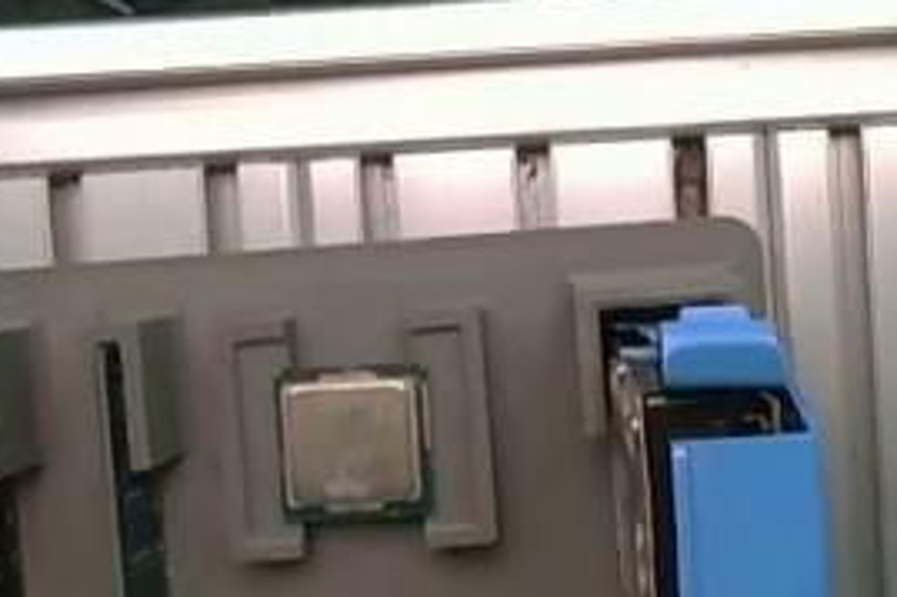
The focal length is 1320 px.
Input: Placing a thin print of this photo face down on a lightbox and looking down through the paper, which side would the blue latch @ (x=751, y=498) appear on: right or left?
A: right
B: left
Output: B
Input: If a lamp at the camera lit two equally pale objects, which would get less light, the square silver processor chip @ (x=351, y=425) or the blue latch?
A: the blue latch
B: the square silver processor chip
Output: B
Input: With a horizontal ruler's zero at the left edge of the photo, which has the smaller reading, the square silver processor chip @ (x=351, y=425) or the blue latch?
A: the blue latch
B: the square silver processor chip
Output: B
